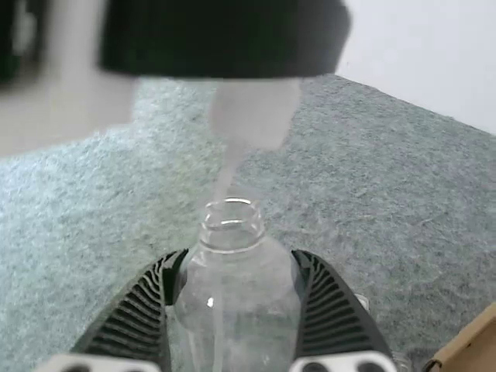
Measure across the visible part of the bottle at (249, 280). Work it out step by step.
Physical span ≈ 4.2 cm
Endpoints: (176, 280), (302, 280)
Span in the image = 302 − 176 = 126 px
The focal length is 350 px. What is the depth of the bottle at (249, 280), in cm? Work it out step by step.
Depth = focal length × physical span ÷ span in the image = 350 × 4.2 ÷ 126 = 11.7 cm
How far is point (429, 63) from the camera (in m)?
0.41
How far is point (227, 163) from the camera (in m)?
0.36
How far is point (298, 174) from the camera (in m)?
0.35
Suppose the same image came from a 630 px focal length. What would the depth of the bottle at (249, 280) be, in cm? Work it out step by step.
Depth = focal length × physical span ÷ span in the image = 630 × 4.2 ÷ 126 = 21.0 cm
